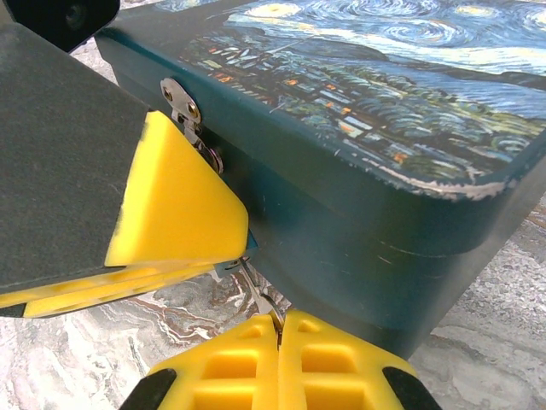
For this image, determine the depth of the spot at [127, 168].
=> 6.7 cm.
Find the distance between the spot at [138, 333] and the camera.
=> 16.7 cm.
Give the 3D distance separating the spot at [247, 330] and the spot at [398, 337].
=> 4.5 cm.
In terms of distance to the camera, which is greater: the spot at [171, 32] or the spot at [247, 330]?
=> The spot at [171, 32].
The spot at [398, 337] and the spot at [200, 354]: which one is nearer to the camera?
=> The spot at [200, 354].
The spot at [392, 321] — depth?
=> 9.0 cm.
What distance is there between the spot at [392, 321] and the spot at [138, 333]?
=> 13.1 cm.
